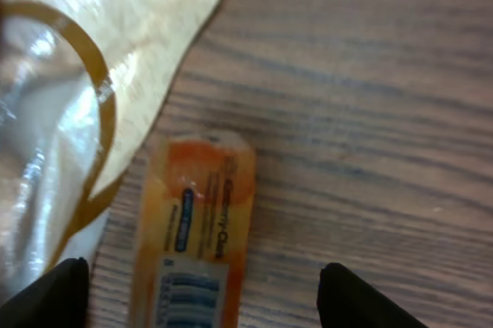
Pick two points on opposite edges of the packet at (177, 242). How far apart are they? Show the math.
True size ≈ 2.5 cm
Endpoints: (138, 237), (246, 251)
Size in pixels = sqrt((246 - 138)^2 + (251 - 237)^2) = 109 px
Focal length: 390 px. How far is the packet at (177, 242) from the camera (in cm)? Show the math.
Distance = focal length * true size / size in pixels = 390 * 2.5 / 109 = 8.9 cm
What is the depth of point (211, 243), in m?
0.085
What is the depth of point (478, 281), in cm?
12.7
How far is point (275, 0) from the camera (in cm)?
13.8
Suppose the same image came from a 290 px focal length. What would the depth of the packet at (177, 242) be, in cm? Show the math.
Distance = focal length * true size / size in pixels = 290 * 2.5 / 109 = 6.7 cm
